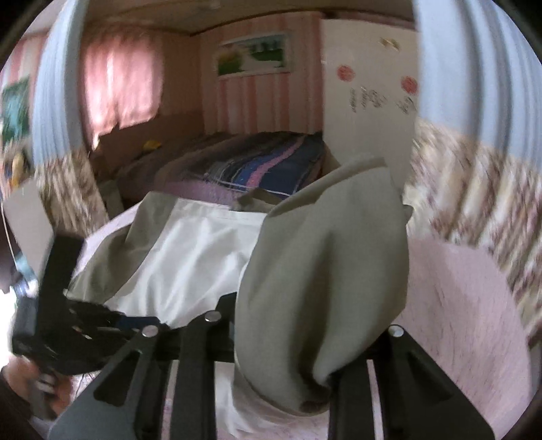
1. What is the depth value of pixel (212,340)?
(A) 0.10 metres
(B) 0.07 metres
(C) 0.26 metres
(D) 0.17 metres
B
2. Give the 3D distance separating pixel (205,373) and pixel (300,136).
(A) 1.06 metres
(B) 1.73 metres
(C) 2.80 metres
C
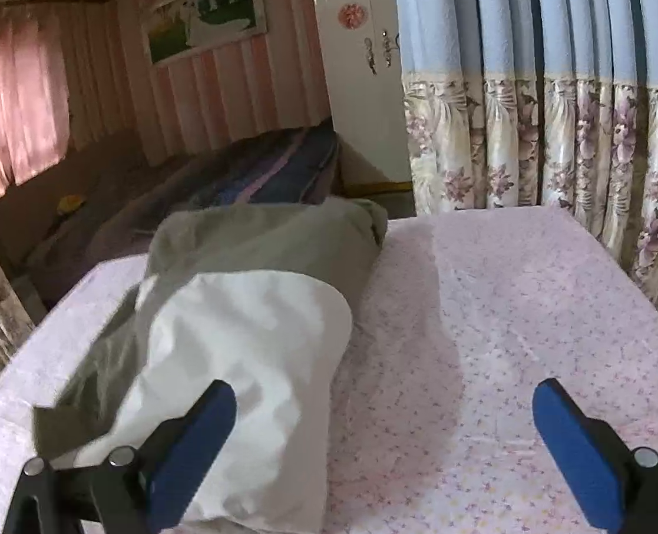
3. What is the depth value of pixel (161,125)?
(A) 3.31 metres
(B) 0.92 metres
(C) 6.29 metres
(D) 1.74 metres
A
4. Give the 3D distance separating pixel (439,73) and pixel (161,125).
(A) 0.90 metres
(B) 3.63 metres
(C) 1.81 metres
B
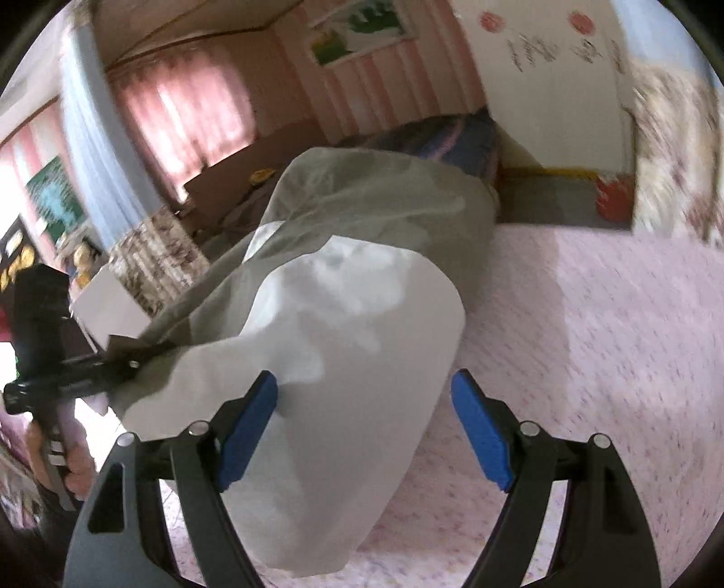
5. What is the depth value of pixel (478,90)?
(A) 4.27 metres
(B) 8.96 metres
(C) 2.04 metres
C
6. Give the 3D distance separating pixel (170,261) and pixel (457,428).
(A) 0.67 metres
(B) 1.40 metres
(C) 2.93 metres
B
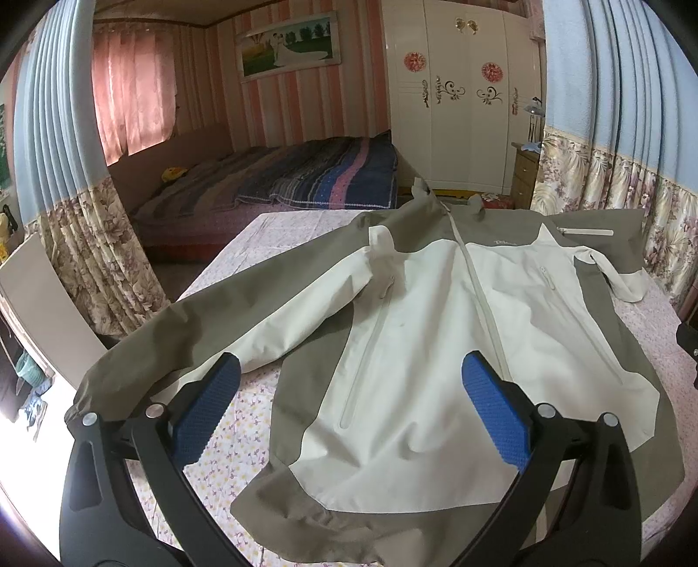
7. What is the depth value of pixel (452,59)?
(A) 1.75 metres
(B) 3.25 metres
A
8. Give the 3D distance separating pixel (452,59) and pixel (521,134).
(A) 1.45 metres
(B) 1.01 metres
B
